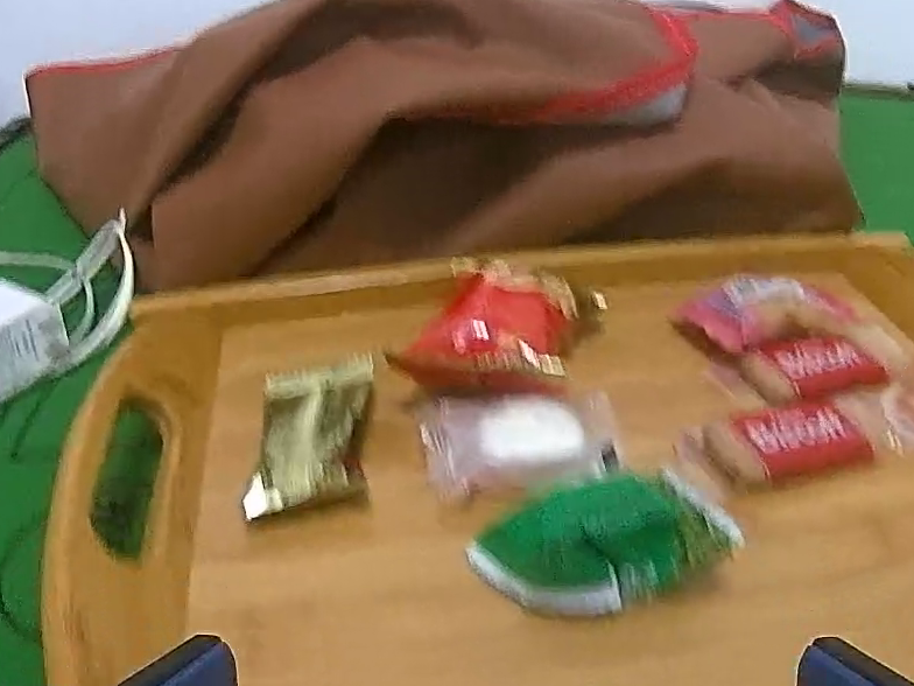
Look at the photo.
Q: Which object, the brown cloth bag located at [408, 114] or the green packet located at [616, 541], has the smaller real-world dimensions?
A: the green packet
Q: To place the brown cloth bag located at [408, 114] at the red snack bar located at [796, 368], would a person move it down or up in the picture?
A: down
Q: Which side of the image would the brown cloth bag located at [408, 114] move toward on its way to the red snack bar, the left or the right?
A: right
